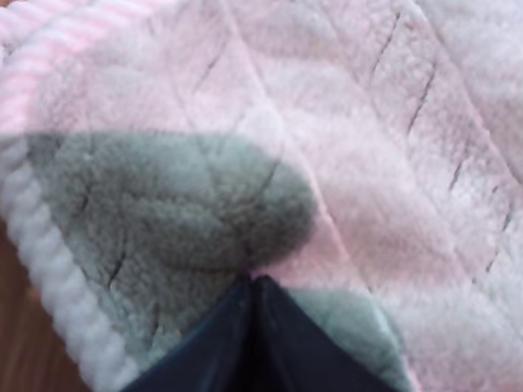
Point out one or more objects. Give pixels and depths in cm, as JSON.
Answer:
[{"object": "beaded hem", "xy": [47, 239], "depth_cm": 13.5}]

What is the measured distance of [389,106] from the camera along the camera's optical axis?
143 mm

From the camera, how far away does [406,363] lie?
12.7cm

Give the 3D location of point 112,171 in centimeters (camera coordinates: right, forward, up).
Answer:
(-3.6, 13.8, 0.6)

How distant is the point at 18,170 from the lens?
0.14 m

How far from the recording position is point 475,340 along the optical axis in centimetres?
12.8

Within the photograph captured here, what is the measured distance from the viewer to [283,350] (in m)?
0.10

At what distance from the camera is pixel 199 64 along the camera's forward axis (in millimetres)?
145

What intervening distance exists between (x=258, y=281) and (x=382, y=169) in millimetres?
41

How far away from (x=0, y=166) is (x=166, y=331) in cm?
5.9

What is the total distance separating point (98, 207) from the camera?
0.14 m

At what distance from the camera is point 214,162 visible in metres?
0.14

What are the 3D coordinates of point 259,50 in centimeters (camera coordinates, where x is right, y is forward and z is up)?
(0.0, 14.6, 3.8)

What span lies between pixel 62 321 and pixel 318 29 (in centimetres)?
9.5

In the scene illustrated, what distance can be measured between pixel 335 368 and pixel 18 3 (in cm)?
12.7
